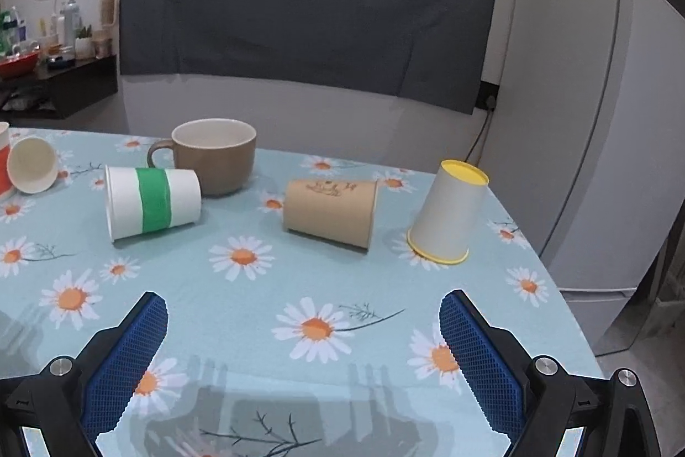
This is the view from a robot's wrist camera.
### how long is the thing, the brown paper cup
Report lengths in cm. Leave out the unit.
8.7

